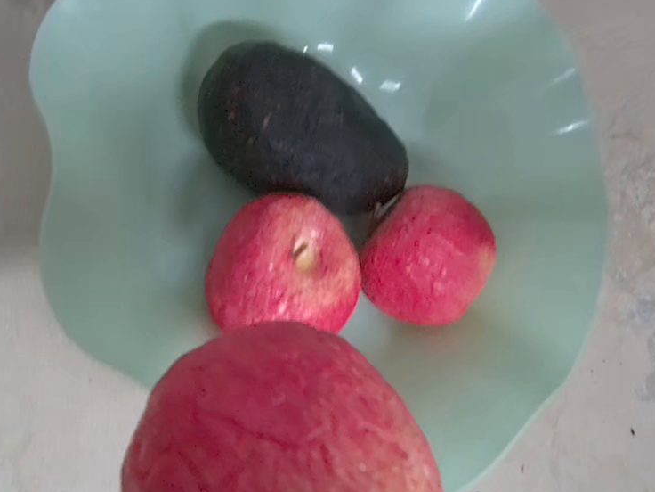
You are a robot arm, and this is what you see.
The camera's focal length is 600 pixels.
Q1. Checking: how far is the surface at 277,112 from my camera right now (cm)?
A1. Roughly 21.8 centimetres.

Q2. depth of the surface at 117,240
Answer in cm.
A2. Maybe 19.8 centimetres.

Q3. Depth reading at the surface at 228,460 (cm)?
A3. 8.9 centimetres, roughly.

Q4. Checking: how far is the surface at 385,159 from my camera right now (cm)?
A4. It's roughly 24.2 centimetres from the lens.

